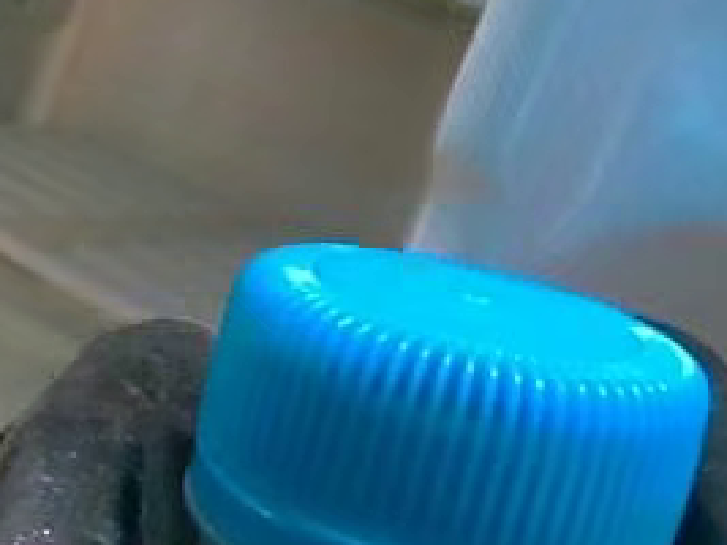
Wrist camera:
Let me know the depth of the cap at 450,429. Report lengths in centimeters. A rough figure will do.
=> 6 cm
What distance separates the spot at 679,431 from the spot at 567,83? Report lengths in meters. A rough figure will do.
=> 0.07 m
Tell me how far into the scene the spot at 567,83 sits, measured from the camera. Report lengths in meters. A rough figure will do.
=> 0.13 m
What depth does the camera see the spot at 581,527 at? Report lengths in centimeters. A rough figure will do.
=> 6 cm
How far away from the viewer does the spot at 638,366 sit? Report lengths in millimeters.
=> 68 mm
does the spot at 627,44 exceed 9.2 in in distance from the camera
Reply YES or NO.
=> NO
